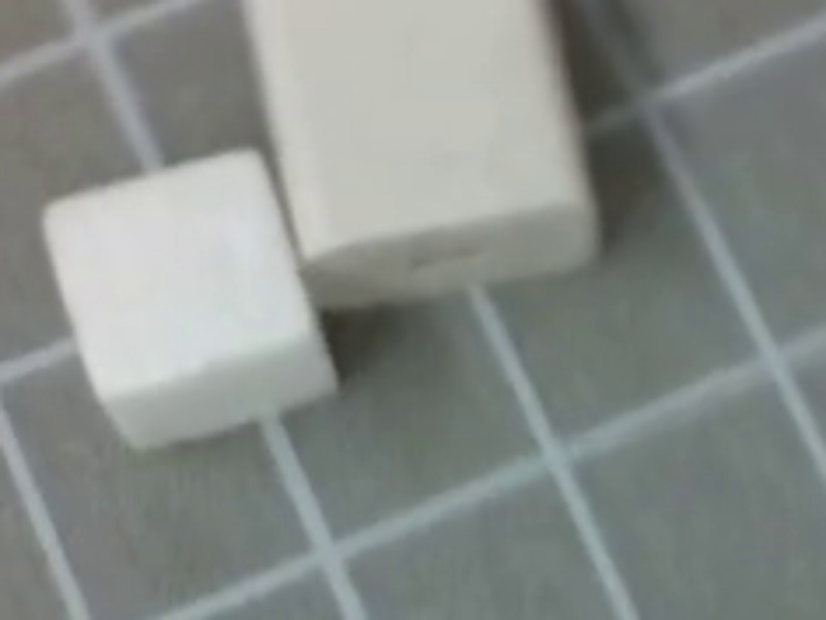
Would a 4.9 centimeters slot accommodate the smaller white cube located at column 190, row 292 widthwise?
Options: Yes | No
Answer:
Yes
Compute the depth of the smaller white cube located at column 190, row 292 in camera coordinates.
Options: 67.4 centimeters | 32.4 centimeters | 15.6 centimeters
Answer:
32.4 centimeters
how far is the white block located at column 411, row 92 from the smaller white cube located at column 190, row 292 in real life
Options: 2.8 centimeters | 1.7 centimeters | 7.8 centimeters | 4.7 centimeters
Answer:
4.7 centimeters
